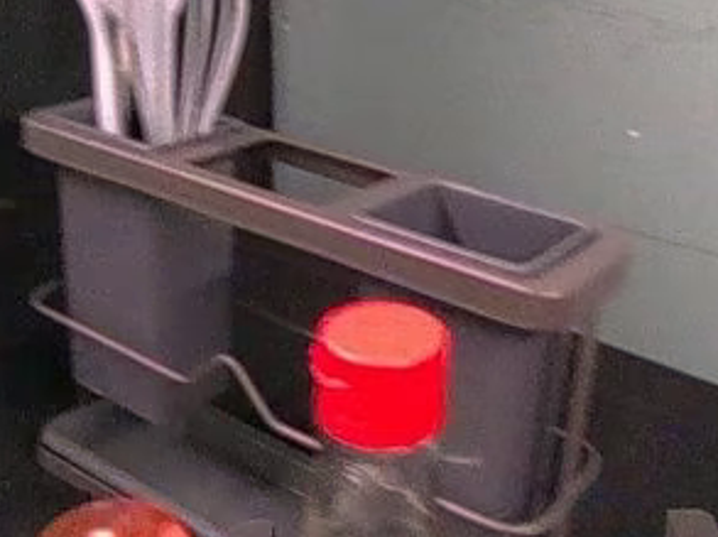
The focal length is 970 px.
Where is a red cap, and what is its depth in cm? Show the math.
Position in the image: (376, 354)
Endpoints: (381, 300), (381, 449)
Apparent size = 449 − 300 = 149 px
Real size ≈ 3.4 cm
Distance from the camera = focal length × real size ÷ apparent size = 970 × 3.4 ÷ 149 = 22.1 cm
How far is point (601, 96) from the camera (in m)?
0.86
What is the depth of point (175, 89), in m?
0.39
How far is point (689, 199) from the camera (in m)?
0.84
